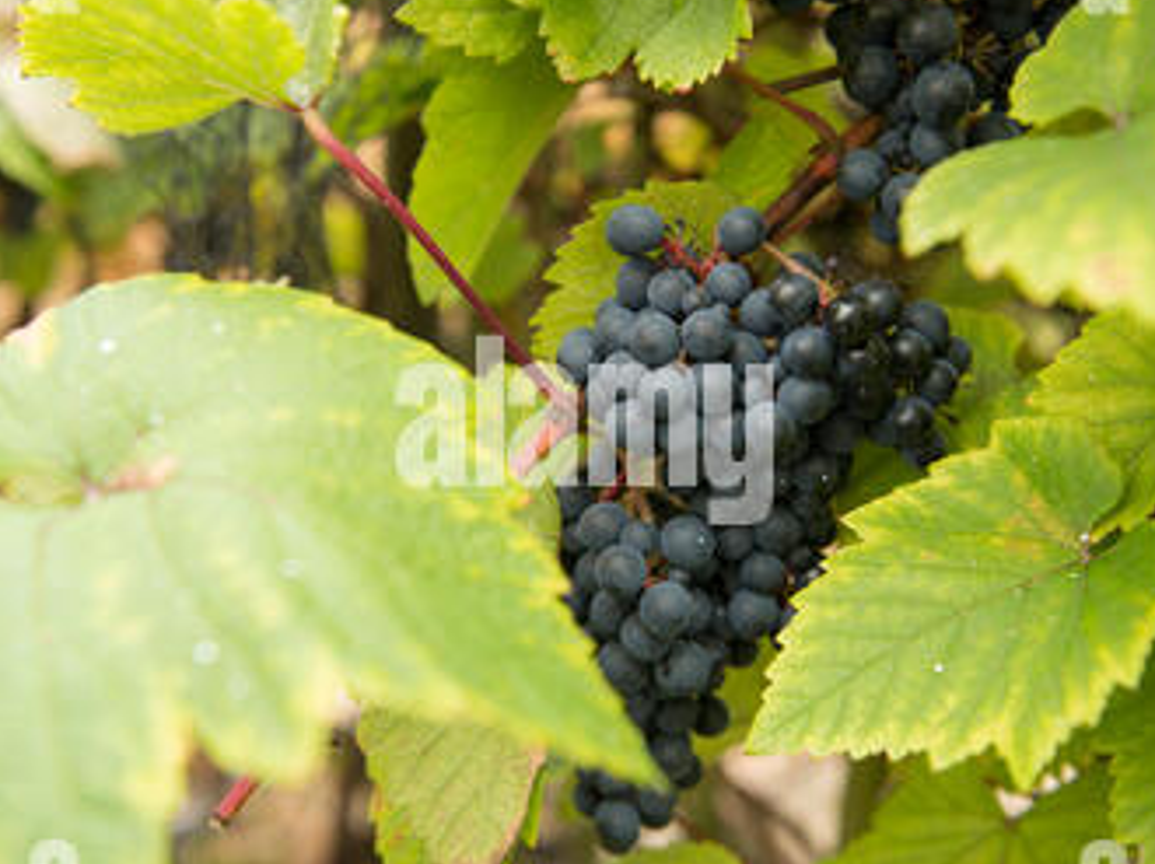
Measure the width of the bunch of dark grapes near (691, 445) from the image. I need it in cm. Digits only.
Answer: 9.7
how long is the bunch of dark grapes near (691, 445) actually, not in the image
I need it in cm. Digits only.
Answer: 15.5
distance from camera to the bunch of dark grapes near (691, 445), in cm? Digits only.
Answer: 50.6
